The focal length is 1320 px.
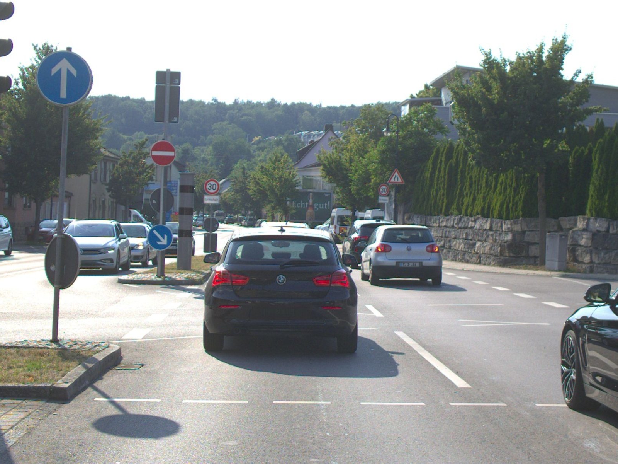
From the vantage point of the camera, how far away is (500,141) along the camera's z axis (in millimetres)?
43389

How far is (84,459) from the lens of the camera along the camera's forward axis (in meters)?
8.28

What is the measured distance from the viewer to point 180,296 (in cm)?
2549

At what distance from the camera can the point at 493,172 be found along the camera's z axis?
53361 millimetres

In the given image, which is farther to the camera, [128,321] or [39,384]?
[128,321]

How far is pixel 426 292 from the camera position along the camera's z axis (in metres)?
28.3

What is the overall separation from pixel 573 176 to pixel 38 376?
3721cm

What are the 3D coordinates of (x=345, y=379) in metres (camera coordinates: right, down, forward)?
(0.34, 1.39, 12.50)

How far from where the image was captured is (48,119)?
2835 inches

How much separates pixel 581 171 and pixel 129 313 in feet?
95.8

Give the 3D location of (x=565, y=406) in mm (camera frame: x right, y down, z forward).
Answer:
(2118, 1429, 10956)

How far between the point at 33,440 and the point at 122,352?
4.87 m

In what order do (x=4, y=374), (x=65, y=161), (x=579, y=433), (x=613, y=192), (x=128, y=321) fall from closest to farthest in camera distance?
(x=579, y=433)
(x=4, y=374)
(x=128, y=321)
(x=613, y=192)
(x=65, y=161)

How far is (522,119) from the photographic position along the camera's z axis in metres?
43.1

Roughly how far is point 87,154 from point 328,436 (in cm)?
6595

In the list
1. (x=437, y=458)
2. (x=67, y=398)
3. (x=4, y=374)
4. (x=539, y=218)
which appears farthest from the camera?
(x=539, y=218)

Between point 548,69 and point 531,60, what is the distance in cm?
149

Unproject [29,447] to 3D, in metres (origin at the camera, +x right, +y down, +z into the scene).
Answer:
(-1.81, 1.39, 8.56)

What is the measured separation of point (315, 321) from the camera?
13.9 meters

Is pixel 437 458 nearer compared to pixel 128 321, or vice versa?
pixel 437 458

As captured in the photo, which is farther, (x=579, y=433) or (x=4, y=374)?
(x=4, y=374)

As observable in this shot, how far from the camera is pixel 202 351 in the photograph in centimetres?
1499

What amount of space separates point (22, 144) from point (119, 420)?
6433cm
